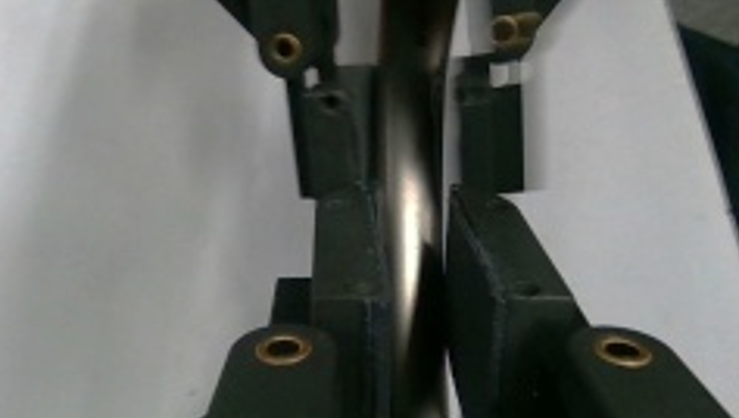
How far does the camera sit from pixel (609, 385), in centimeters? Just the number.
6.4

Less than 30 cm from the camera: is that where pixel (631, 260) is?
yep

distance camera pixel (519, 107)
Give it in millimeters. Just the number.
119

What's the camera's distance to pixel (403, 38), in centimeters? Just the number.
11.7

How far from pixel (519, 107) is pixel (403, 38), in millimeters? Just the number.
24

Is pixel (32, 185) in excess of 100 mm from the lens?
yep

